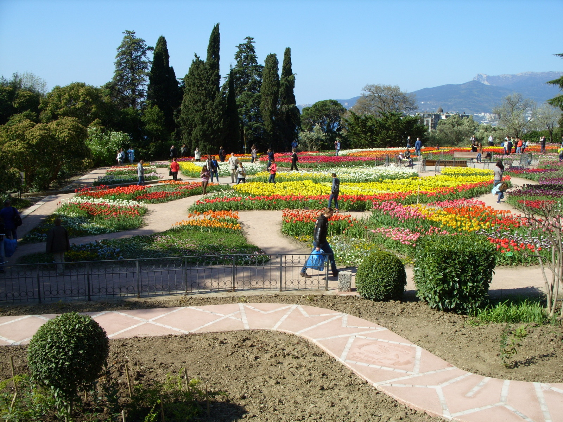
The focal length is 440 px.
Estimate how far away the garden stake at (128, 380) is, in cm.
458.6
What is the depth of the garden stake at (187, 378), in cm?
457.8
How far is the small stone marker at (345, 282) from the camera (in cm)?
806.2
